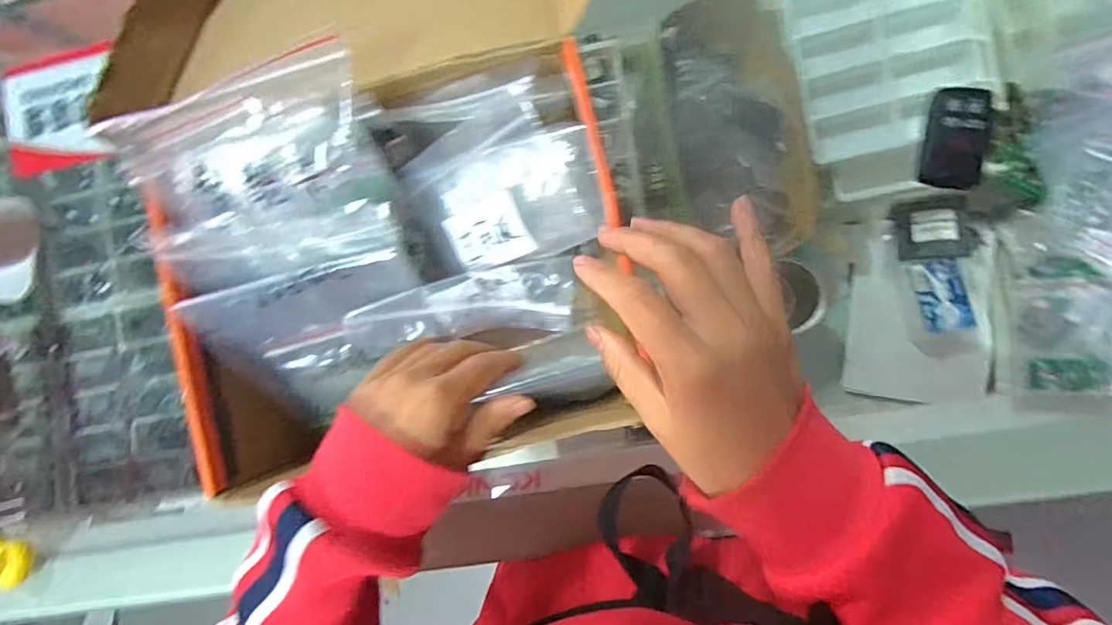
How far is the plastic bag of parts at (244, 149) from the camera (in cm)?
30.0
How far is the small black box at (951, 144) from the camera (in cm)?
34.3
